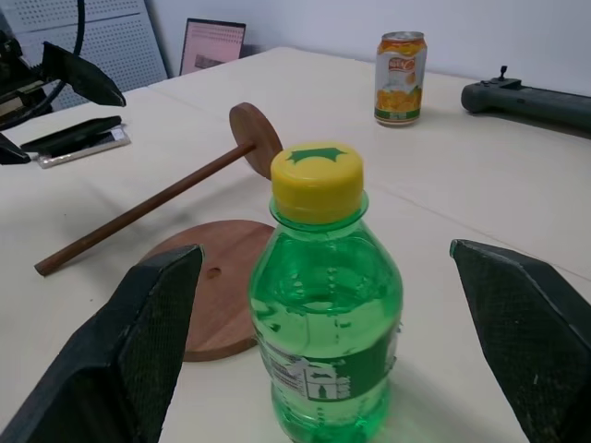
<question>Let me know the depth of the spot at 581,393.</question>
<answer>approx. 58 mm</answer>
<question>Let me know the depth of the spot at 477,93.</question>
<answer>approx. 504 mm</answer>
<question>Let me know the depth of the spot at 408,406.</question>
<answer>approx. 204 mm</answer>
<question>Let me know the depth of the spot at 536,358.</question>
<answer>approx. 68 mm</answer>
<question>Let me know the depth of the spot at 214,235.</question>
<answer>approx. 321 mm</answer>
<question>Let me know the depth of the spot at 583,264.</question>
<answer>approx. 285 mm</answer>
